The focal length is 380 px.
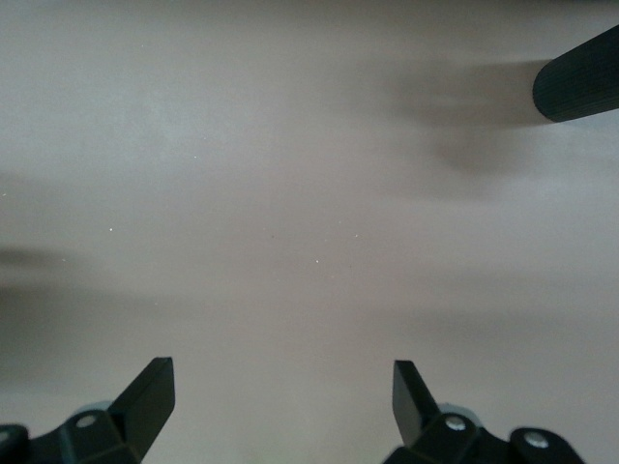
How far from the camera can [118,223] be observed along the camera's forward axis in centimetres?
62.6

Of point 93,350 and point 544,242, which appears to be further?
point 93,350

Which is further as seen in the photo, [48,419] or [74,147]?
[48,419]

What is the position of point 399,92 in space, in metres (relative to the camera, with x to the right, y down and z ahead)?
(0.136, -0.219, 0.578)

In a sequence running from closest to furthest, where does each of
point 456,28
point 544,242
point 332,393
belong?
point 456,28 → point 544,242 → point 332,393

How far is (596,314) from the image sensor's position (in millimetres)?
620

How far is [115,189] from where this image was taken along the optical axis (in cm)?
61.7

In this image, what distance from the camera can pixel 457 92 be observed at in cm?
57.5

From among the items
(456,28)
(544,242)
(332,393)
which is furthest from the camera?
(332,393)

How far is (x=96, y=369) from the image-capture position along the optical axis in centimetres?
66.8

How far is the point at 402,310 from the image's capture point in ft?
2.069

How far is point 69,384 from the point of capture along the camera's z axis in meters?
0.674

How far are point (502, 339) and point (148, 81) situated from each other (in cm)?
72.1

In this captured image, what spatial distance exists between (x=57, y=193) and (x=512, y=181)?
0.746 meters

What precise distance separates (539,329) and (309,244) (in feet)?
1.356

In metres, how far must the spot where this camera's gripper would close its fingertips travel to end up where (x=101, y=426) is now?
0.077

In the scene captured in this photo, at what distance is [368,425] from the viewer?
66.5 centimetres

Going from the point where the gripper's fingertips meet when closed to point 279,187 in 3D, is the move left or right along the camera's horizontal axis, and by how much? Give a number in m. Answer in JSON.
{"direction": "left", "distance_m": 0.042}

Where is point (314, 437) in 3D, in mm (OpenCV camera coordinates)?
(5, 369, 672)

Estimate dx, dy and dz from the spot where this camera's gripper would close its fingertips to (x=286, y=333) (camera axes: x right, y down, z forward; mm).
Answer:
(-33, 112, 480)

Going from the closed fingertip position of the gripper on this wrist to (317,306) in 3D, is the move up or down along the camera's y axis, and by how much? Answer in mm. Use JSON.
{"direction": "down", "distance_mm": 65}

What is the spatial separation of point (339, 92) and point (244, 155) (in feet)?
0.591

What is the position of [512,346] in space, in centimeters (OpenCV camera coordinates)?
(34.1, 19.3, 63.3)

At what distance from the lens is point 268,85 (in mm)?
583

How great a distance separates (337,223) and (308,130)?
155 millimetres

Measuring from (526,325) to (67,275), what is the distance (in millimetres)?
791
